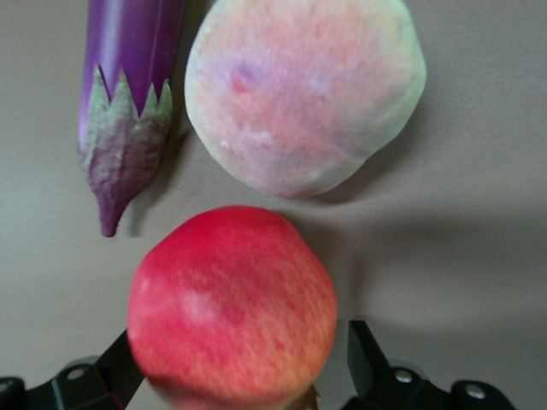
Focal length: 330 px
Of the two, the surface at column 145, row 373 and the surface at column 121, row 108, the farther is the surface at column 121, row 108.
Judging by eye, the surface at column 362, row 171 is six inches from the camera.
Measured from the camera, the surface at column 509, row 330 is five inches away.
The estimated depth of the surface at column 502, row 323 from the camera is five inches.
